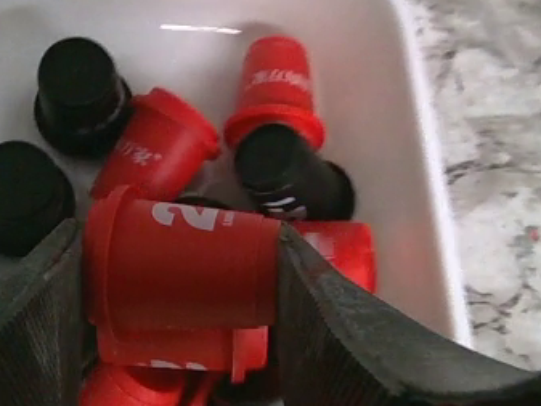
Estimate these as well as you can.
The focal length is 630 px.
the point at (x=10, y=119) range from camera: 0.220 m
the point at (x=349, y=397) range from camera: 0.074 m
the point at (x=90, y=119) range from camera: 0.196 m
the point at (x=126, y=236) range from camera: 0.131 m
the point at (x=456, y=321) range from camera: 0.181 m
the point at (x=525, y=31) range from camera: 0.294 m
